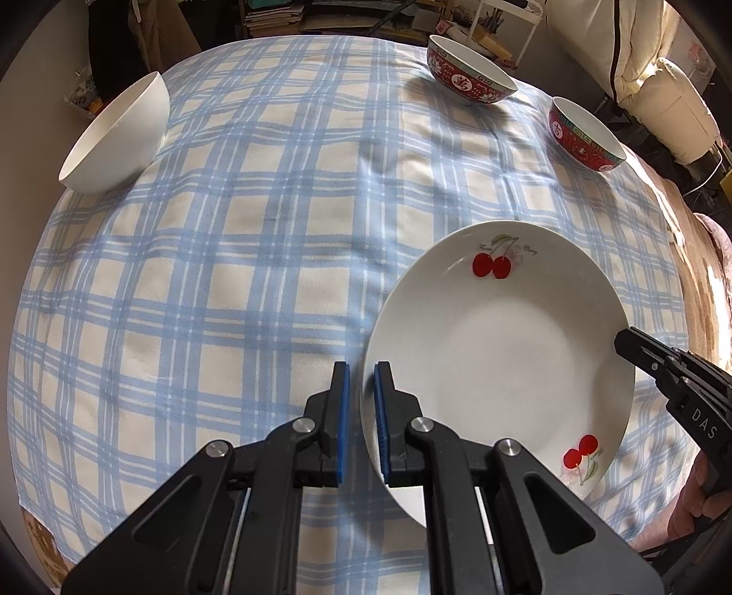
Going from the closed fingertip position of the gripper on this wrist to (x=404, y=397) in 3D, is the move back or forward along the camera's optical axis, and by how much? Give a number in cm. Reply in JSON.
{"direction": "back", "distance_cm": 3.6}

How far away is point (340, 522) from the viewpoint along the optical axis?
0.119m

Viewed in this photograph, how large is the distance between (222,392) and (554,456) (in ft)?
0.684

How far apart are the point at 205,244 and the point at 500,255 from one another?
18.6 centimetres

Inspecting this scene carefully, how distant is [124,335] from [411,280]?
18.2cm

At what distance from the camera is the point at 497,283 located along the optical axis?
0.523ft

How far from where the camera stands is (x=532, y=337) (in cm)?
15.6

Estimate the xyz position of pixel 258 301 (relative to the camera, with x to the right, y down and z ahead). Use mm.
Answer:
(-59, 2, 156)

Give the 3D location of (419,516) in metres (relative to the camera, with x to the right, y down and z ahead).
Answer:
(0.027, 0.102, 0.101)

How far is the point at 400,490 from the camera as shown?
10.8 centimetres

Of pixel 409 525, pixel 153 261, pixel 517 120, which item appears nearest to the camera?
pixel 409 525

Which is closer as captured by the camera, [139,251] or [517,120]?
[139,251]

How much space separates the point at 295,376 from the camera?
145mm

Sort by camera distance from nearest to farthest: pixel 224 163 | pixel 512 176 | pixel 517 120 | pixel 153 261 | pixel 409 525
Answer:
pixel 409 525 < pixel 153 261 < pixel 224 163 < pixel 512 176 < pixel 517 120

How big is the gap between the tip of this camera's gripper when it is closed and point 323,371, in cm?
2.7

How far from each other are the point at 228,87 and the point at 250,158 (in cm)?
14.5

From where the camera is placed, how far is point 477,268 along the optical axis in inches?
6.14

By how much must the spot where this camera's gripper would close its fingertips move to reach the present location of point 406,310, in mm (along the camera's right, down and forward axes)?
(22, -29, 7)

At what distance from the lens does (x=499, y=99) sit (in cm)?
22.1

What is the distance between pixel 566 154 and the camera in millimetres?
230

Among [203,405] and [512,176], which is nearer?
[203,405]

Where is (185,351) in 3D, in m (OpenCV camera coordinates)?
(-0.105, 0.032, 0.143)

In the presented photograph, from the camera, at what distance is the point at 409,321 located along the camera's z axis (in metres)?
0.139

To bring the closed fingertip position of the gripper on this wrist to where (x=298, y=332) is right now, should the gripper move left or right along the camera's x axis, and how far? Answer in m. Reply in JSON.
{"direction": "left", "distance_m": 0.035}

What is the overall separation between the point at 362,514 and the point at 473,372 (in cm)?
10.2

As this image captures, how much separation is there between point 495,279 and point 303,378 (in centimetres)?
12.6
